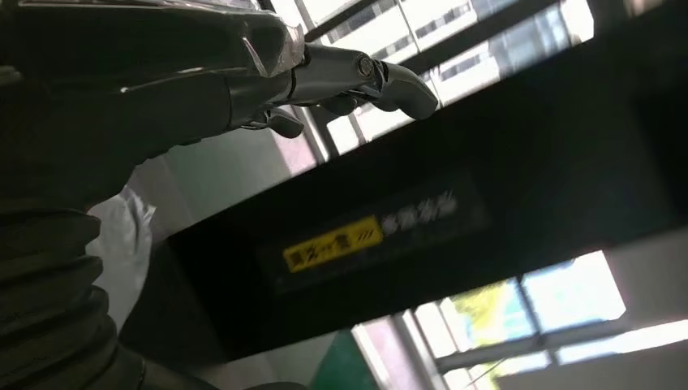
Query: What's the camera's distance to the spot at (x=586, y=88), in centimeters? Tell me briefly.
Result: The spot at (x=586, y=88) sits 24.4 cm from the camera.
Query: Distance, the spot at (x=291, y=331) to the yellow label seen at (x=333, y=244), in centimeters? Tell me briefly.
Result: Straight-line distance, the spot at (x=291, y=331) to the yellow label seen at (x=333, y=244): 10.8 cm.
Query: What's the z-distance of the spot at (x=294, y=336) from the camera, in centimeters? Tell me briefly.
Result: In this image, the depth of the spot at (x=294, y=336) is roughly 35.4 cm.
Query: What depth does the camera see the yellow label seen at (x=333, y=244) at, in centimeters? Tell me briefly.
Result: The range from the camera to the yellow label seen at (x=333, y=244) is 31.9 cm.
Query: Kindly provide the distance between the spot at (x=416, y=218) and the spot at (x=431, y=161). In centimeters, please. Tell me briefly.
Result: The distance separating the spot at (x=416, y=218) and the spot at (x=431, y=161) is roughly 4.9 cm.
